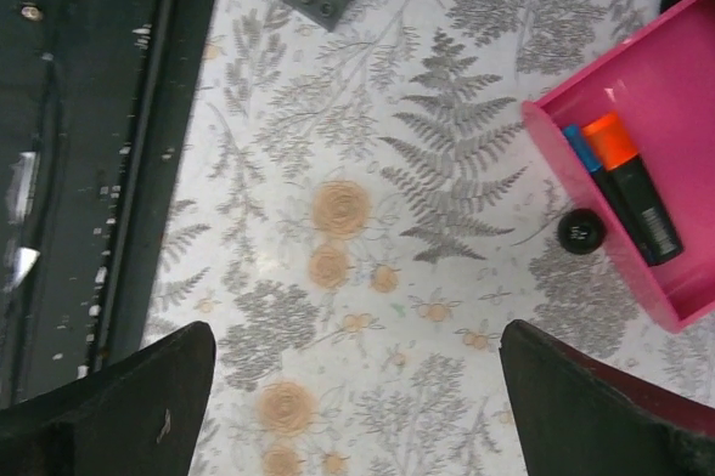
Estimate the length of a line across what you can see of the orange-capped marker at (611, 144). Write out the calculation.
Physical size: about 3.1 cm
Endpoints: (598, 121), (623, 163)
Size in the image = sqrt((623 - 598)^2 + (163 - 121)^2) = 49 px
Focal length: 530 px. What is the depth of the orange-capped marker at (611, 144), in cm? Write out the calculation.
Depth = focal length * physical size / size in the image = 530 * 3.1 / 49 = 33.5 cm
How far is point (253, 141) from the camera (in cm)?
35.9
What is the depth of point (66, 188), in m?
0.36
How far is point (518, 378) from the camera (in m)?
0.13
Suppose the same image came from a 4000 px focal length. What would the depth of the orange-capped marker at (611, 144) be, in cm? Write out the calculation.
Depth = focal length * physical size / size in the image = 4000 * 3.1 / 49 = 253.1 cm
